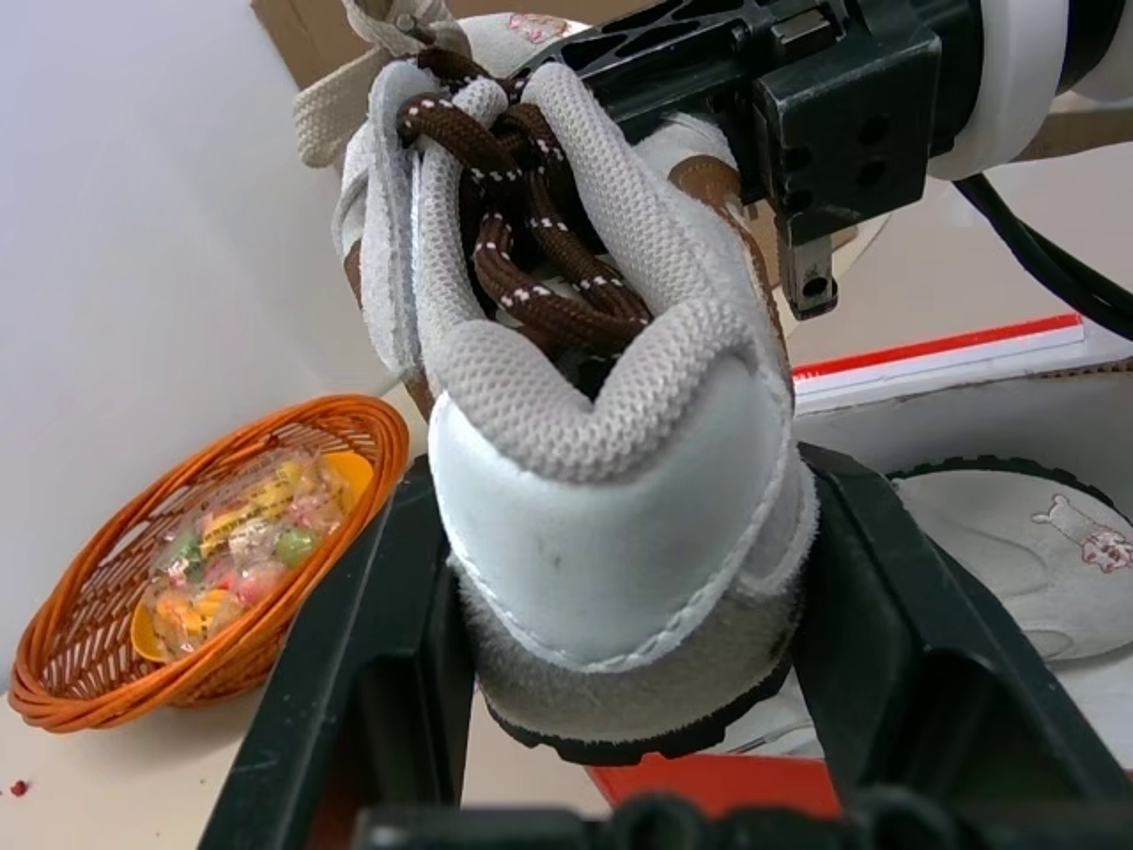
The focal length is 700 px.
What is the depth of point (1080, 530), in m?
0.227
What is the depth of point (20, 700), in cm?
38.0
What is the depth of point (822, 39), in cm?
11.4
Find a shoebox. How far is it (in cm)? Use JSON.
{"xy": [1036, 390], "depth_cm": 25.3}
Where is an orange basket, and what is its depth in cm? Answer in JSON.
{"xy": [80, 677], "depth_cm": 42.5}
